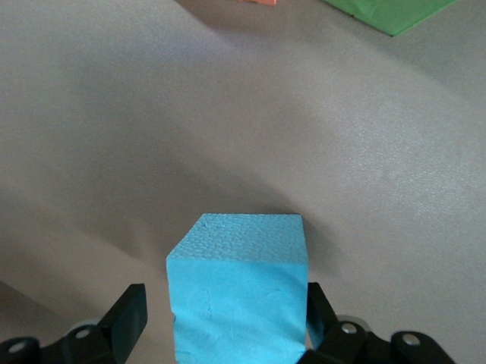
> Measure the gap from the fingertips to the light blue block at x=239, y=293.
5.8 centimeters.
